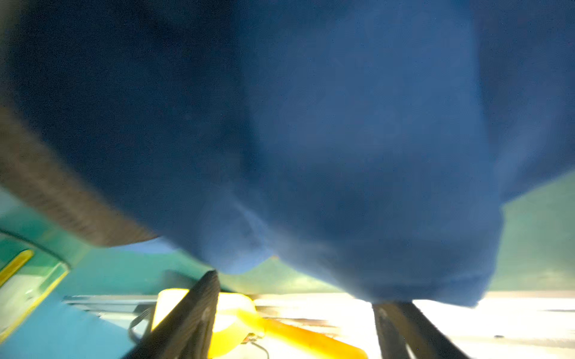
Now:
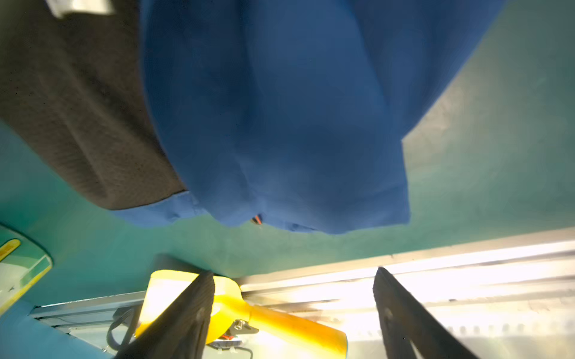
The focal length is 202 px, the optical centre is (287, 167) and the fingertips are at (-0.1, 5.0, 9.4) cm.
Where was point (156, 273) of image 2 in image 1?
[165, 291]
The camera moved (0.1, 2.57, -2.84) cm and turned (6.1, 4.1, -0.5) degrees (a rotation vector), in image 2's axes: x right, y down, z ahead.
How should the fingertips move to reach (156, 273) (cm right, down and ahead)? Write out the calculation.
In image 1: (165, 291)
Lens distortion: small
Corrected for the turn = (165, 291) rotated by (-6.1, -4.1, 0.5) degrees = (132, 329)
Shift in y = 329 − 273 = 56 px
Pixels from centre = 329 − 167 = 162 px
Depth = (focal length × move down − pixels from centre × move ahead) ÷ shift = (202 × 2.57 − 162 × (-2.84)) ÷ 56 = (519.14 − (-460.08)) ÷ 56 = 979.22 ÷ 56 = 17.5 cm
Right of the camera ≈ -11.4 cm
Down from the camera ≈ 8.7 cm
Offset = (right, down, depth) − fingertips = (-11.4, 8.7, 17.5) − (-0.1, 5.0, 9.4) = (-11.3, 3.7, 8.1) cm
Between the fingers? no
